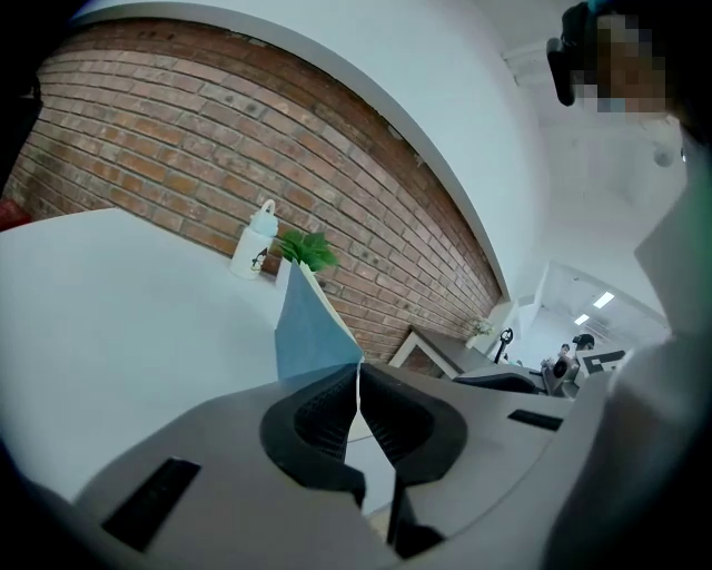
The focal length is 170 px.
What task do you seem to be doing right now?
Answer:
Handling a blue book or folder
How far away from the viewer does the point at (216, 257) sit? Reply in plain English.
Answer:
Close to 0.422 meters.
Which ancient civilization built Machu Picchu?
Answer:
The Inca
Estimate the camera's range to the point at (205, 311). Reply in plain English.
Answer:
Its depth is about 0.237 meters.
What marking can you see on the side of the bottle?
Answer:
A small black cartoon figure
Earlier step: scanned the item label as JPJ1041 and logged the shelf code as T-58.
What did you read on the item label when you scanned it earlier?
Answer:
The item label read JPJ1041.
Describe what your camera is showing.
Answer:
A gripper with black fingers holds a blue book or folder over a white table, with a bottle and a green plant near a brick wall and an office-like space off to the right.
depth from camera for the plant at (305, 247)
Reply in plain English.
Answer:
The depth is 0.451 meters.
